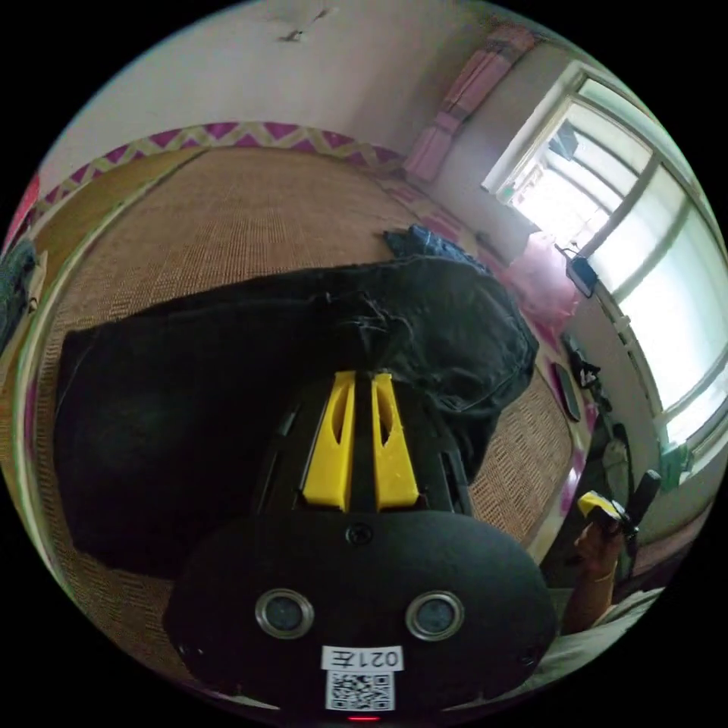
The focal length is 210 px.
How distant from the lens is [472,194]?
109.9cm

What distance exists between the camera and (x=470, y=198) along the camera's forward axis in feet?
3.663
